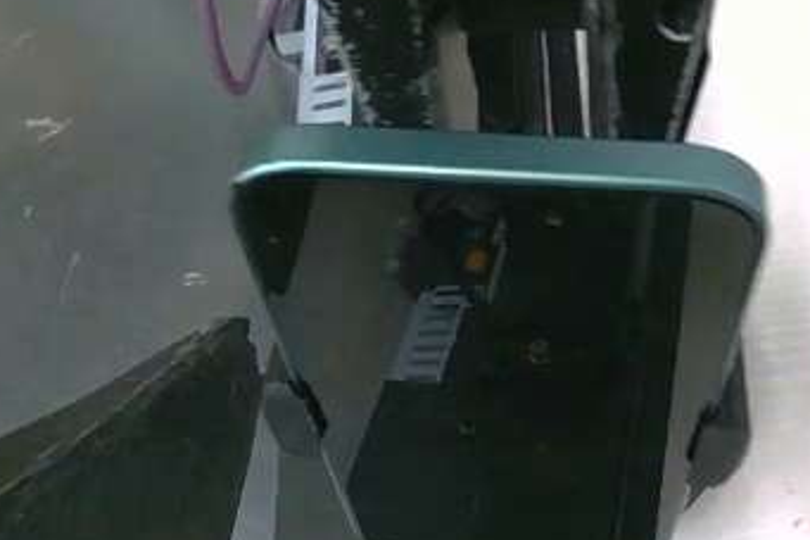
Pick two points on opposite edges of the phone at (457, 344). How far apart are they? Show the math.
Actual size: about 7.2 cm
Opposite edges: (276, 335), (732, 360)
Size in the image = sqrt((732 - 276)^2 + (360 - 335)^2) = 457 px
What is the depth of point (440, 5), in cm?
19.1
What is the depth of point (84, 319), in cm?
50.0
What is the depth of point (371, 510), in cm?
21.6
